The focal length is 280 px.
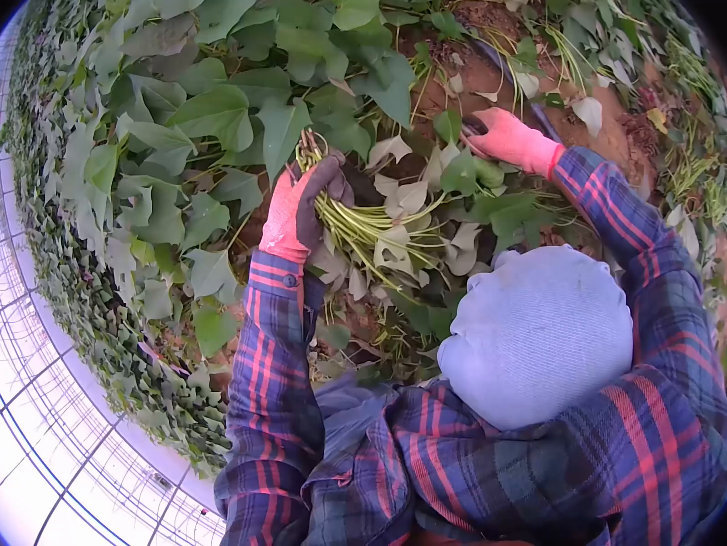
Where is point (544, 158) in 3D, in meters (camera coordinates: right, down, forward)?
(0.221, -0.140, 0.270)

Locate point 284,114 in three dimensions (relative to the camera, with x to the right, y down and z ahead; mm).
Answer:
(-89, -183, 279)

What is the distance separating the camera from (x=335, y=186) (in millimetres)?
293

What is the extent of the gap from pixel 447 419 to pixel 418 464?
1.63 inches

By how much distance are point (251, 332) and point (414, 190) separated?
0.266 m

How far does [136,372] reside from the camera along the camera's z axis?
0.918m

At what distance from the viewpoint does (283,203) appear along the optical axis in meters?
0.279

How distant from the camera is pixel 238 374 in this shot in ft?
0.926

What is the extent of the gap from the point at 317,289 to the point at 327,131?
21.5 cm

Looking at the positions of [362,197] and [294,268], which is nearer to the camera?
[294,268]

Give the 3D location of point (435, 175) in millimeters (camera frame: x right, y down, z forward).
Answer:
(93, -125, 339)

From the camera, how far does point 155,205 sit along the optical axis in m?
0.268

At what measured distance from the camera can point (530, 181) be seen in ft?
1.169

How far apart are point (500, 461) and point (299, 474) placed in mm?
205

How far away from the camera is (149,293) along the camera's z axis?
0.451m

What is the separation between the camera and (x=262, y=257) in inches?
11.81

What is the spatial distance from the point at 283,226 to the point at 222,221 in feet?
0.393

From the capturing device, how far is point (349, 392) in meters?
0.549

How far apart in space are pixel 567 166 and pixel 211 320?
1.854 feet
